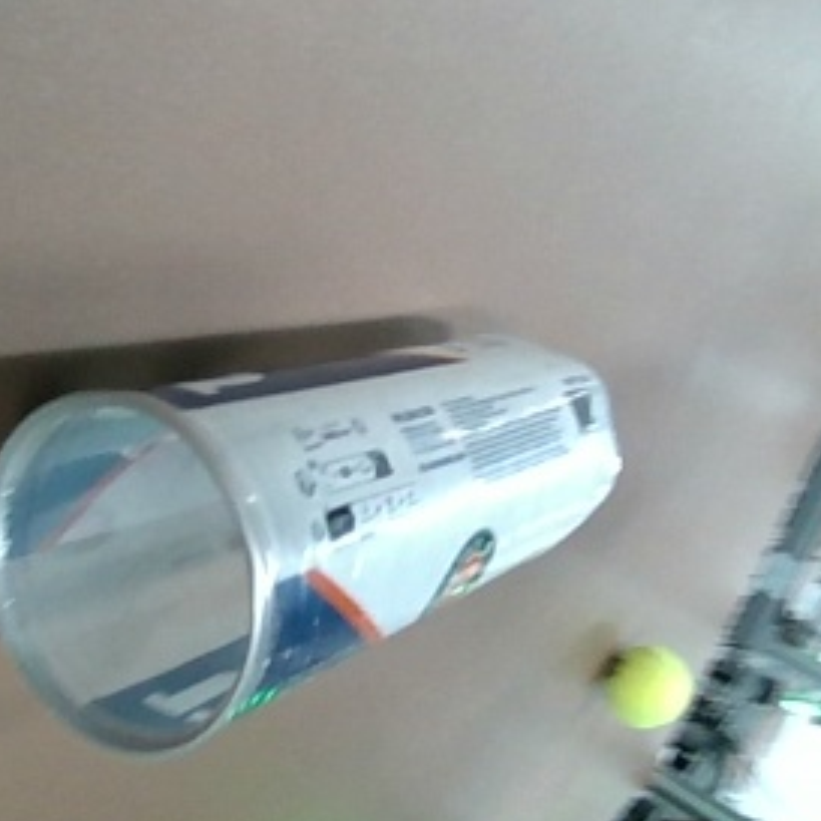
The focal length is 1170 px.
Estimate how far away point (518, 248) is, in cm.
42.5
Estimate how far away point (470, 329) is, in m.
0.422
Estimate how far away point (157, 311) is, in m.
0.273
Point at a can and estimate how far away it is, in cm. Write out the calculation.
Position in the image: (118, 506)
Edges: (279, 374), (320, 669)
Span in the image = √((320 - 279)² + (669 - 374)²) = 298 px
Physical span ≈ 6.7 cm
Distance from the camera = focal length · physical span / span in the image = 1170 · 6.7 / 298 = 26.3 cm
